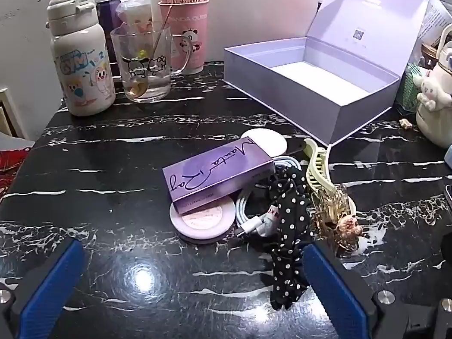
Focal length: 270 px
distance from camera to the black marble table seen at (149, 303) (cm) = 17.0
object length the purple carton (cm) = 9.0
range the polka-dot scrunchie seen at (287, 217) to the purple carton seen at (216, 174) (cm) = 7.0
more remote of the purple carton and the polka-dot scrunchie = purple carton
